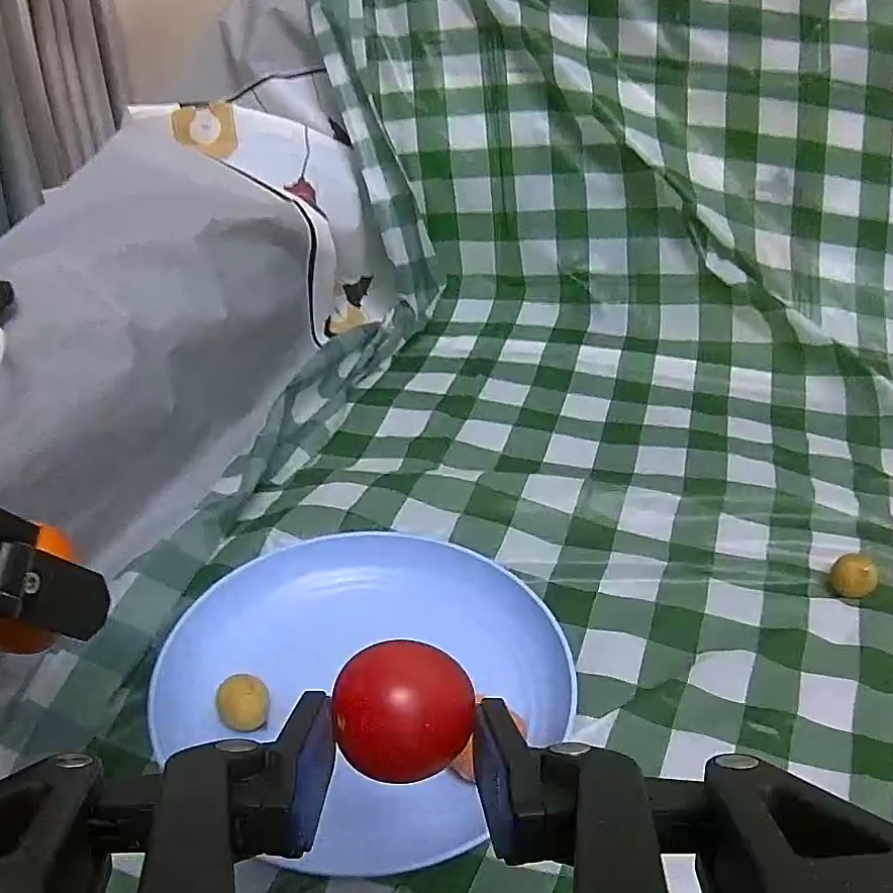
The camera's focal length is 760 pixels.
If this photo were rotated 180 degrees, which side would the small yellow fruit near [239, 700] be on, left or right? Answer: Right
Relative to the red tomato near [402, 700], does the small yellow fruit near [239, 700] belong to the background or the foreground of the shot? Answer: The background
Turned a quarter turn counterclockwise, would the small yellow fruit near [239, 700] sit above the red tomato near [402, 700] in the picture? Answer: No
